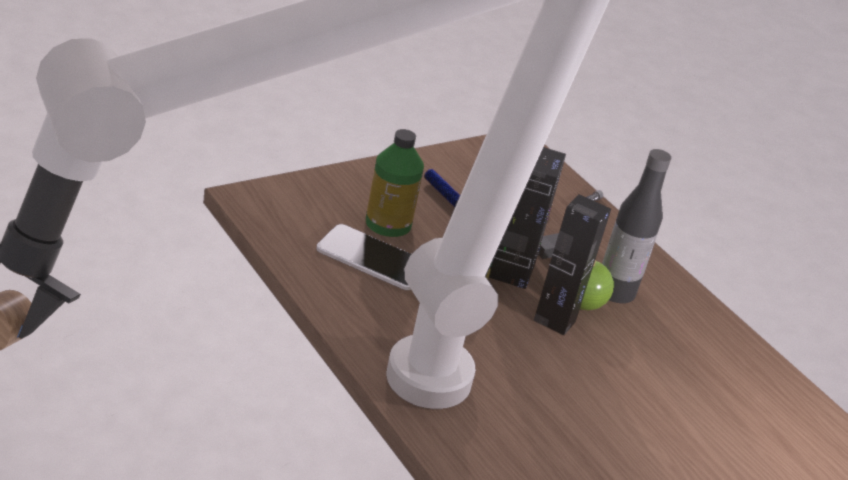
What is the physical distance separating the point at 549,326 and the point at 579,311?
0.220ft

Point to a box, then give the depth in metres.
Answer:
[571, 264], 1.684 metres

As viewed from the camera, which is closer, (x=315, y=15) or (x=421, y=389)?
(x=315, y=15)

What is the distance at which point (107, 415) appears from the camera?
8.825 feet

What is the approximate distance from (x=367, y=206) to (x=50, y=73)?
772mm

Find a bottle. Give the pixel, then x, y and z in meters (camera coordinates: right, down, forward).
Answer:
[636, 229], at (0.288, -0.014, 1.751)

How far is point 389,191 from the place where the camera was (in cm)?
181.3

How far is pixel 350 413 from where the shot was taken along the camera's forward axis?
2.820m

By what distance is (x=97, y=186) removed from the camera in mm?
3331

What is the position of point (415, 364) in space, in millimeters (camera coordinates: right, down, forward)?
(-10, 152, 1580)

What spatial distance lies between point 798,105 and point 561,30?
3.282 metres

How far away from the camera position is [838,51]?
189.98 inches

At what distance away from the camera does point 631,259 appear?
1779 mm

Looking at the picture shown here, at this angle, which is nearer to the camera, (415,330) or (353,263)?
(415,330)

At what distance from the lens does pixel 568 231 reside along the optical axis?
1663 millimetres

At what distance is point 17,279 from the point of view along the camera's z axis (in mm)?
2985

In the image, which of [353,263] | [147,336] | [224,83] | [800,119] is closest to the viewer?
[224,83]

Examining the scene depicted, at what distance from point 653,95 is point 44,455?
2.456 metres

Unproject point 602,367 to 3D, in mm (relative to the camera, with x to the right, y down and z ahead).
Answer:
(235, 168, 1704)
